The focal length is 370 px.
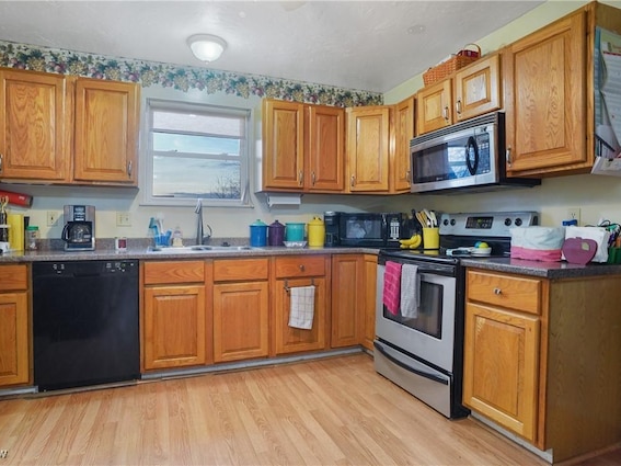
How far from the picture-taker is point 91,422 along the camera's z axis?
1.97 metres

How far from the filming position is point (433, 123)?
276 centimetres

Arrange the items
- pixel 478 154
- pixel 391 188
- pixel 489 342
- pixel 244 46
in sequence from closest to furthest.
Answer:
pixel 489 342 → pixel 478 154 → pixel 244 46 → pixel 391 188

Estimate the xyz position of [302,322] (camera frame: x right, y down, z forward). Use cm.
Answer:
(-6, 69, 287)

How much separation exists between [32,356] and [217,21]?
95.3 inches

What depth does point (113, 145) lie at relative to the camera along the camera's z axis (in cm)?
263

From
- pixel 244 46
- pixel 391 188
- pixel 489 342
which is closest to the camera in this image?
pixel 489 342

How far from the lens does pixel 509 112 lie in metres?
2.17

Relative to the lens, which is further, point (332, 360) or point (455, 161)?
point (332, 360)

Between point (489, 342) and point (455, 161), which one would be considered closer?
point (489, 342)

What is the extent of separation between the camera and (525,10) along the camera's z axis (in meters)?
2.35

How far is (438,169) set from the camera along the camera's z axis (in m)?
2.67

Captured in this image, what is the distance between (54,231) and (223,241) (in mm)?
1284

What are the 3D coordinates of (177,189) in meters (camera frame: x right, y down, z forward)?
(-1.15, -0.38, 3.18)

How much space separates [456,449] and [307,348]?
133 centimetres

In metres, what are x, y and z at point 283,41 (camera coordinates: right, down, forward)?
(-0.20, -1.38, 2.68)

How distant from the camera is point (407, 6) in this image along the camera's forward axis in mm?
2256

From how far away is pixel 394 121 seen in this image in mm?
3245

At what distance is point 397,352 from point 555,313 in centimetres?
107

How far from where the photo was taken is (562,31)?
1.90m

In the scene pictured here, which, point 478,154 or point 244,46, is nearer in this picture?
point 478,154

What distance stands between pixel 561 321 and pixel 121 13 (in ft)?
9.82

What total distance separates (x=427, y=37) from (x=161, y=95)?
2124mm
